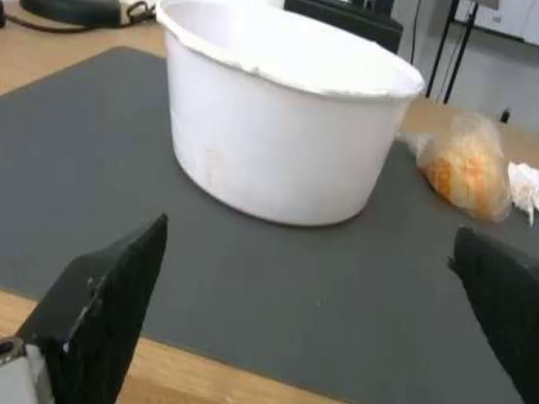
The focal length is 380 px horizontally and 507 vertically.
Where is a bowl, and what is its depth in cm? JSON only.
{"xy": [281, 114], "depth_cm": 23.6}
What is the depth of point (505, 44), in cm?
266.2
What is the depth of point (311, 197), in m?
0.271
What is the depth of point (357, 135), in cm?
25.6
